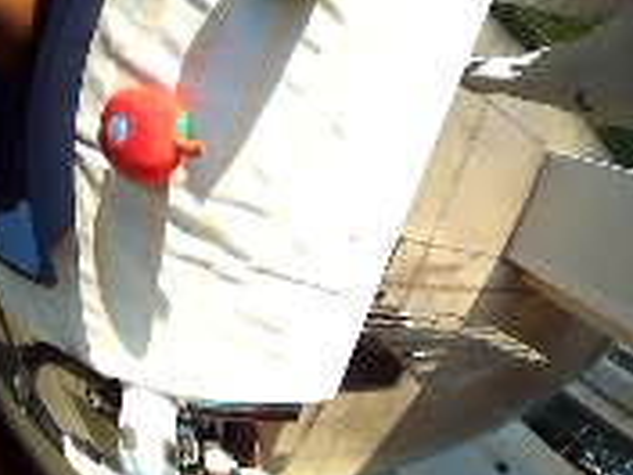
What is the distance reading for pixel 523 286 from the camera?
1682 millimetres

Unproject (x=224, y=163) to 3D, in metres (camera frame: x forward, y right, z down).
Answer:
(0.272, -0.094, -0.067)

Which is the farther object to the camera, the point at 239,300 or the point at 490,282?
the point at 490,282

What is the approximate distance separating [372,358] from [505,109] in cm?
130.0

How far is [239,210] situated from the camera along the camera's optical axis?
295 millimetres

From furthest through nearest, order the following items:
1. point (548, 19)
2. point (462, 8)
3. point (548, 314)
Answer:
point (548, 314), point (548, 19), point (462, 8)

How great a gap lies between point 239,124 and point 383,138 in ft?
0.507

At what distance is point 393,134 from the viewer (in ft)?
0.938

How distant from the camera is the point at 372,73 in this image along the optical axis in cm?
25.1

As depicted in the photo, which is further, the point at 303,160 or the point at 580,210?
the point at 580,210

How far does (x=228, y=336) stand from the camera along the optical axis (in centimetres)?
36.1

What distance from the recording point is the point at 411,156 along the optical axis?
0.990 ft

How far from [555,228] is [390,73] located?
1.572 m

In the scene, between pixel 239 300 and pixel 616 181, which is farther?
pixel 616 181

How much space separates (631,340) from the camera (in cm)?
72.0

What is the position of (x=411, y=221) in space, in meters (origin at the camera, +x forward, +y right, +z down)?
(1.212, 0.433, -0.064)

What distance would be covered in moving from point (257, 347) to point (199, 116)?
0.284 m

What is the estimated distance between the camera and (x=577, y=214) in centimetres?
101.9

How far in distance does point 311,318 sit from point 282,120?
24.6 centimetres

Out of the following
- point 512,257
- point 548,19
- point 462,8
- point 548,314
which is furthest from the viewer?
point 548,314

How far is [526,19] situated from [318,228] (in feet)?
5.088

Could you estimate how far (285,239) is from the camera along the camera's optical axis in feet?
1.046

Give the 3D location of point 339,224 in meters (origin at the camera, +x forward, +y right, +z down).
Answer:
(0.323, 0.027, -0.014)
